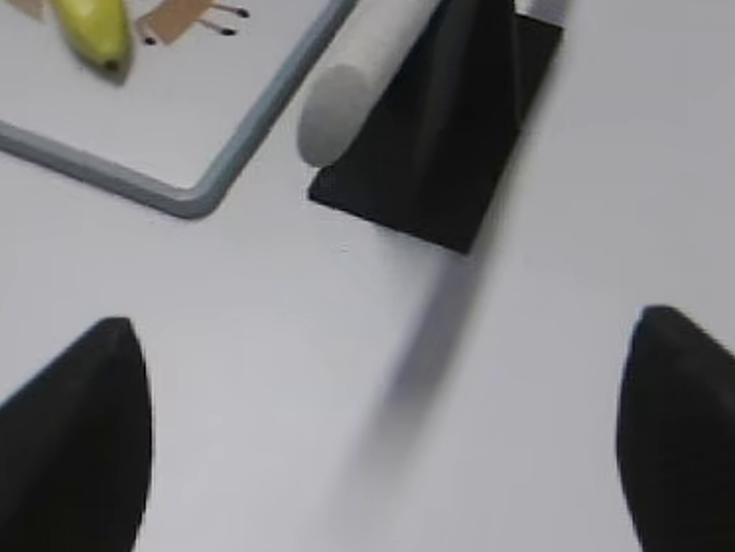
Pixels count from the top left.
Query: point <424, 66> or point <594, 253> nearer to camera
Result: It's point <424, 66>.
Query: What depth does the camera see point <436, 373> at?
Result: Somewhere near 0.383 metres.
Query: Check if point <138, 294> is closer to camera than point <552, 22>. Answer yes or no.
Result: yes
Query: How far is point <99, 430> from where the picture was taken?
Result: About 0.102 metres.
